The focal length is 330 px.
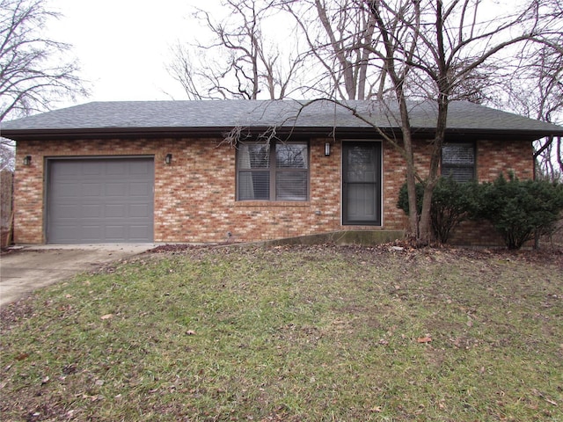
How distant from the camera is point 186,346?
124 inches

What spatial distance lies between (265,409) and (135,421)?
2.90ft

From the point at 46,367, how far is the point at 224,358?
1.55 metres

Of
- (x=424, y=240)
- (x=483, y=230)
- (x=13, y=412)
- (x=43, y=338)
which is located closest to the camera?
(x=13, y=412)

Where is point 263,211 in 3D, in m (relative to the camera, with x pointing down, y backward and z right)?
(0.01, -8.51, -0.46)

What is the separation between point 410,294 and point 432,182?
3326mm

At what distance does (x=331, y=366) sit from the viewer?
282 centimetres

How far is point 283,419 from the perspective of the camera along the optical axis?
2.24m

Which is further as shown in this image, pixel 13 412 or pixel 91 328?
pixel 91 328

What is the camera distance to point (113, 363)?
2.92m

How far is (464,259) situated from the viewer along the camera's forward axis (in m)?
6.08

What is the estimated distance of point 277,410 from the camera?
7.65ft

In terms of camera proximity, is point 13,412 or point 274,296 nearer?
point 13,412

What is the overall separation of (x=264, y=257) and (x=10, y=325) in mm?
3624

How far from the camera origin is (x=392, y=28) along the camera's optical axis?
575 cm

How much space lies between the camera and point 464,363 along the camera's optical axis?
2.87 metres

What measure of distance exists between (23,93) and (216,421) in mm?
21785

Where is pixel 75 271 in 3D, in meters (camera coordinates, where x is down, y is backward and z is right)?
(1.06, -5.84, -3.63)

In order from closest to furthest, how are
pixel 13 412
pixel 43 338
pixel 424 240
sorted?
pixel 13 412 → pixel 43 338 → pixel 424 240

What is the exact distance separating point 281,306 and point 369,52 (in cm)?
585

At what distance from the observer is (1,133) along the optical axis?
8062 mm

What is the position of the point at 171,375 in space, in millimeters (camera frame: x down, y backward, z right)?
(1359, -2732, -910)

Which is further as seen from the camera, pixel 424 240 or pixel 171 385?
pixel 424 240
